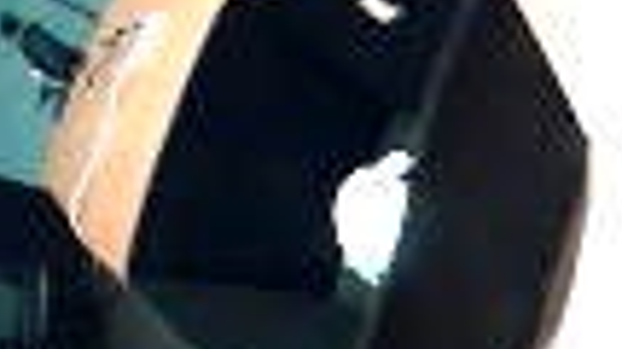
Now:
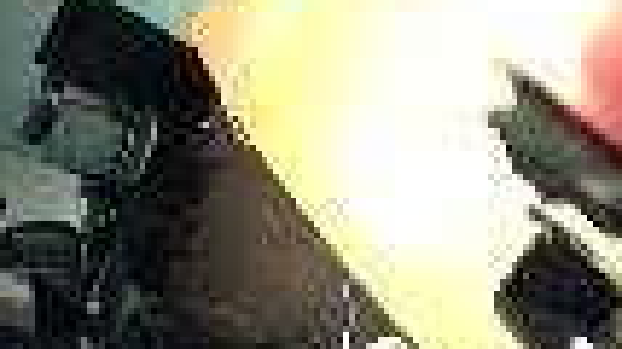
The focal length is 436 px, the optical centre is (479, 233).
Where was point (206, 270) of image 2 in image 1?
out of view
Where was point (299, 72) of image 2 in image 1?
[118, 185]
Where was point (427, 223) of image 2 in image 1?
hidden
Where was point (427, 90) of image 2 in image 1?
hidden
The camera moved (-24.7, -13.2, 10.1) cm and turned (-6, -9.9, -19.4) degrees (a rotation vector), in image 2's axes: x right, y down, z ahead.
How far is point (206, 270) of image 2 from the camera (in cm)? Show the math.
Match in image 1: out of view, so can't triangulate
Estimated depth ≈ 242.3 cm
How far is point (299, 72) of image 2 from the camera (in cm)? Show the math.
Match in image 1: (118, 185)
Lens distortion: too large to triangulate
Estimated depth ≈ 96.7 cm
